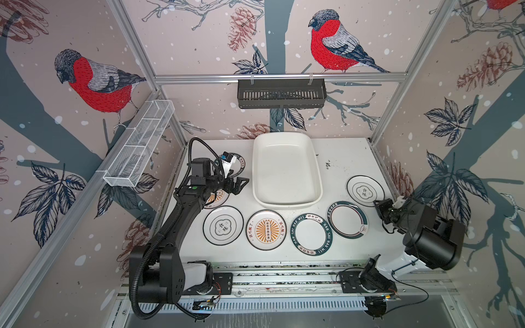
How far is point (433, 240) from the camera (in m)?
0.467
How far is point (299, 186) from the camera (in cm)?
101.5
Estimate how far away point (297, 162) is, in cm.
112.0
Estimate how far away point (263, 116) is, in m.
1.149
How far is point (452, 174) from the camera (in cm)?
71.4
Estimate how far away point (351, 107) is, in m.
1.100
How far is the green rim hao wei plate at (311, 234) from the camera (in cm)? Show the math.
Physical size: about 18.0 cm
Endpoints: (311, 213), (311, 256)
Size in pixels = 256 - 213 = 43 px
Focal length: about 200 px
Depth = focal length * physical size / size in pixels = 200 * 18.0 / 43 = 83.7 cm
